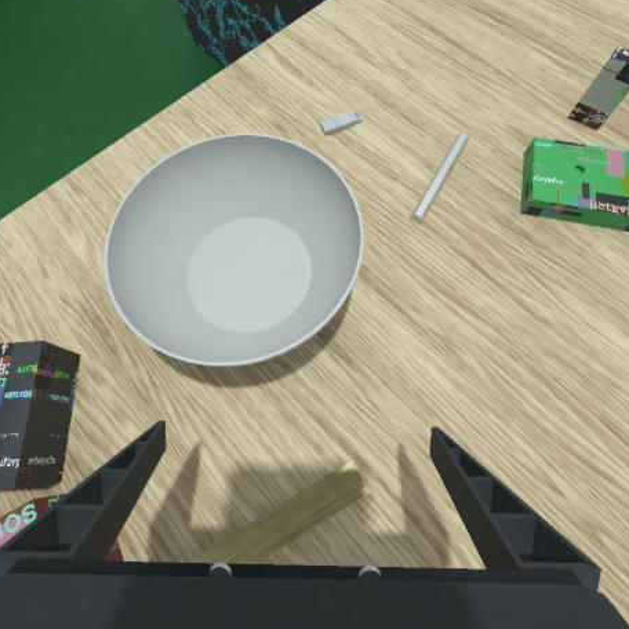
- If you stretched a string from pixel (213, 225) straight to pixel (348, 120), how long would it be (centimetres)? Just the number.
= 14
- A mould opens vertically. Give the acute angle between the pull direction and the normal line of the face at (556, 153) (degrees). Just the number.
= 0
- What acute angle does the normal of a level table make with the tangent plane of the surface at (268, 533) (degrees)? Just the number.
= 90
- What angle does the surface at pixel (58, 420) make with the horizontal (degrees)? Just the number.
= 90
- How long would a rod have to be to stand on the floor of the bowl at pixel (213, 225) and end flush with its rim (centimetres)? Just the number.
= 5
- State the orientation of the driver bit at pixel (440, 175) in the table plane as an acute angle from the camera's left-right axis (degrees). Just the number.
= 59
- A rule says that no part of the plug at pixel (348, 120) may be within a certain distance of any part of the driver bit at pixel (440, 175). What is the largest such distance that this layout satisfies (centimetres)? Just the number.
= 7
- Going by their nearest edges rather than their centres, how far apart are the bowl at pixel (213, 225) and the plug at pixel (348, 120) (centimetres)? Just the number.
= 7
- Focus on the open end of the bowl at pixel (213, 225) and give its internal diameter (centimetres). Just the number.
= 14
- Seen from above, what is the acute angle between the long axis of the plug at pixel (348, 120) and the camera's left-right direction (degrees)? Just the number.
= 22
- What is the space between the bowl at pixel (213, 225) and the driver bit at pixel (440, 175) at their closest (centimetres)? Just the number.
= 6
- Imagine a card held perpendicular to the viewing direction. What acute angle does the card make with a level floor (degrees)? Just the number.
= 18
